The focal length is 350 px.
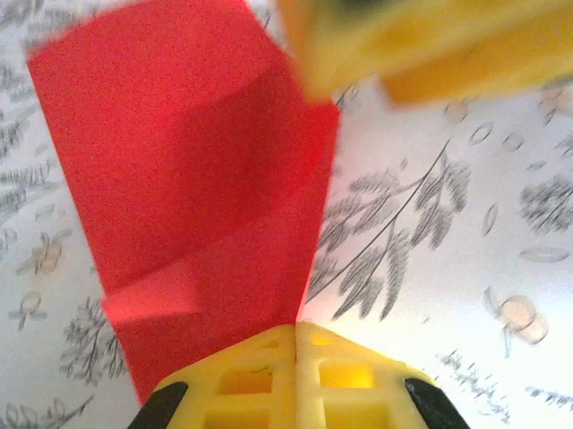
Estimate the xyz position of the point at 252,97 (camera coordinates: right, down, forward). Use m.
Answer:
(-0.014, -0.045, 0.133)

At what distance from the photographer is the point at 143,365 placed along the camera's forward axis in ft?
0.31

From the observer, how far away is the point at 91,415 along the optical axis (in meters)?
0.09

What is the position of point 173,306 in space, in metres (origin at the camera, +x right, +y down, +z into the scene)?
(-0.033, 0.026, 0.097)

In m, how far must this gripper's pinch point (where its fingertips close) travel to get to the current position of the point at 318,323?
0.01

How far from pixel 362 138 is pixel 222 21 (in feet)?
0.26

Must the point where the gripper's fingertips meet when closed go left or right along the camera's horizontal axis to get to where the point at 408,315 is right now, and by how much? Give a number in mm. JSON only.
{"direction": "right", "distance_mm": 33}

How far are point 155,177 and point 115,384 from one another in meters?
0.06

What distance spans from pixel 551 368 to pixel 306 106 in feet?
0.37

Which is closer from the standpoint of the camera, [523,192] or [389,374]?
[389,374]

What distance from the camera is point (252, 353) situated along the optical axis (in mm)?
75

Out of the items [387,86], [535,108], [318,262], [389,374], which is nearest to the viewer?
[389,374]

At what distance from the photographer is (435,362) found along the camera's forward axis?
0.319 feet

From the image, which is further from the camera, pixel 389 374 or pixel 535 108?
pixel 535 108

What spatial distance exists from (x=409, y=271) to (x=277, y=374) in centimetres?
5.8

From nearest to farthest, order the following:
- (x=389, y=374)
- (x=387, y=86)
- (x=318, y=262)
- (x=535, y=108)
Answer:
(x=389, y=374) < (x=387, y=86) < (x=318, y=262) < (x=535, y=108)

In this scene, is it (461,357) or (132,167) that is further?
(132,167)

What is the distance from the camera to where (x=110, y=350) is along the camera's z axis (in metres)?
0.10

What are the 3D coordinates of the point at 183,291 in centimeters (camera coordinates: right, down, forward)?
(-3.0, 2.2, 9.9)

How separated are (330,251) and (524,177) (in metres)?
0.07

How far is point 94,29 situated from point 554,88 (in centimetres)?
19.1

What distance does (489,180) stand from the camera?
4.69 inches

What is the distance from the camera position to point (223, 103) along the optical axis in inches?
5.16

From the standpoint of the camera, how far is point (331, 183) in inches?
4.75

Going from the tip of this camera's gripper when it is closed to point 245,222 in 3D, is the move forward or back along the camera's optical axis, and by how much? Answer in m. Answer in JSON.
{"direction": "forward", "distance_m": 0.018}

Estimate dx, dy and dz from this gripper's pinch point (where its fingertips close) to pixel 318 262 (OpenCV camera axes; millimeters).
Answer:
(7, -19, 16)

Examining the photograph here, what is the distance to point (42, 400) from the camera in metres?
0.10
